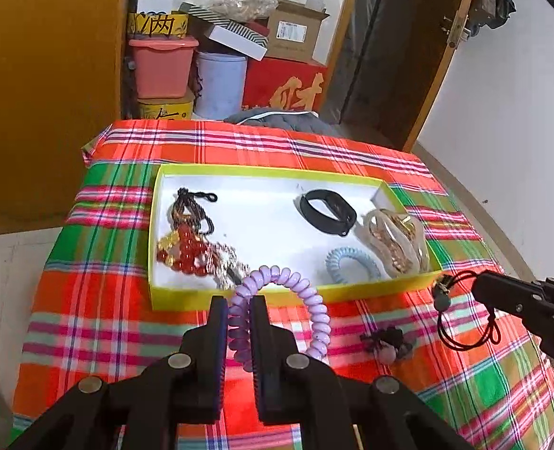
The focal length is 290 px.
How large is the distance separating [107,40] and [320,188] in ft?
1.878

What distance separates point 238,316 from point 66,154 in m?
0.761

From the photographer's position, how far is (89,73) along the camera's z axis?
0.503m

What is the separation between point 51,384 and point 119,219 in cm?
16.7

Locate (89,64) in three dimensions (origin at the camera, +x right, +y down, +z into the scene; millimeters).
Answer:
(-415, -375, 488)

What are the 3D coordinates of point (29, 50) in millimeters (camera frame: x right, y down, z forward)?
(-530, -397, 377)

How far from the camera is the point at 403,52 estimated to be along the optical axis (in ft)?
5.591

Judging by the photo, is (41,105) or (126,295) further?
(41,105)

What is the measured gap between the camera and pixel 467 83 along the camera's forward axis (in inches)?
57.38

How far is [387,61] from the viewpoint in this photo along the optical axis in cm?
171.9

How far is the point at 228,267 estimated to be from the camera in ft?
0.750

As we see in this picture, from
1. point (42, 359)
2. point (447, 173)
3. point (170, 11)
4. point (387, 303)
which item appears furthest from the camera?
point (447, 173)

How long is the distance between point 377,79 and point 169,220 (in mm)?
2033

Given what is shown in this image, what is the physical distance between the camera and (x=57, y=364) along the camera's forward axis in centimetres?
14.1

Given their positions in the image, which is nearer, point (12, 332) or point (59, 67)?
point (59, 67)

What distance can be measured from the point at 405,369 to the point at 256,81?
1.119 m

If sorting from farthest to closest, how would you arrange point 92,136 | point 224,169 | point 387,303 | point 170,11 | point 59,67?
point 170,11 → point 92,136 → point 59,67 → point 224,169 → point 387,303

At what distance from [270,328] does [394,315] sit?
8.06 inches

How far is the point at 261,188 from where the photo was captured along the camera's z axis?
1.074 ft

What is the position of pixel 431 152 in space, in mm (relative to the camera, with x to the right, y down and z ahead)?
(1151, -524, 1881)

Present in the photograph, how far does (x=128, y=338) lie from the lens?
0.579ft

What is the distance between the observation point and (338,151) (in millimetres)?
470

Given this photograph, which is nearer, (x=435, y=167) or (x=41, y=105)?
(x=41, y=105)
